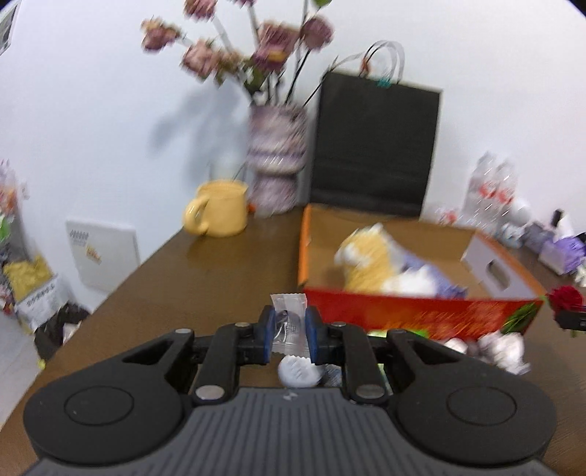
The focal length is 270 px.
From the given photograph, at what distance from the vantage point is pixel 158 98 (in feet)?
2.073

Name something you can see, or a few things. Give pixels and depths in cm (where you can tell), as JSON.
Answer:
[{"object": "yellow mug", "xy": [220, 209], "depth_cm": 46.6}, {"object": "black paper bag", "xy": [374, 147], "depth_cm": 52.0}, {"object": "red cardboard box", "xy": [403, 311], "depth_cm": 24.7}, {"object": "small clear sachet", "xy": [288, 302]}, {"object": "yellow plush toy", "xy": [370, 256], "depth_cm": 28.7}]

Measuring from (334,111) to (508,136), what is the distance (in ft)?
1.684

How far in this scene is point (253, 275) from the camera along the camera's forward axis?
1.249 feet

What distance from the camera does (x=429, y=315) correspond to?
0.813ft

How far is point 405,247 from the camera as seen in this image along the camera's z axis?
46.1 centimetres

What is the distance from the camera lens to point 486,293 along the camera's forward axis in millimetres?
367

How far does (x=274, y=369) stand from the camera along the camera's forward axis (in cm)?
23.8

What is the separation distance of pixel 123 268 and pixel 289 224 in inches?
28.75

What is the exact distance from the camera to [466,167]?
59.8cm

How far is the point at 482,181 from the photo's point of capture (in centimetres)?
56.0

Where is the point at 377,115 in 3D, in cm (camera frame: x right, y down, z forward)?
(17.5, -26.4, 49.5)

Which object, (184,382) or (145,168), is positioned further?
(145,168)

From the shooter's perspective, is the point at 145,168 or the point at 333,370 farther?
the point at 145,168

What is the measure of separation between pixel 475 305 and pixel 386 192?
359 mm

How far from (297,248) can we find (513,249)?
1.956 ft

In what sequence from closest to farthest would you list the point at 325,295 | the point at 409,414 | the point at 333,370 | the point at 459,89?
the point at 409,414, the point at 333,370, the point at 325,295, the point at 459,89

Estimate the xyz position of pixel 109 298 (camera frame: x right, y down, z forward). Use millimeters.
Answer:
(-237, 69, 295)
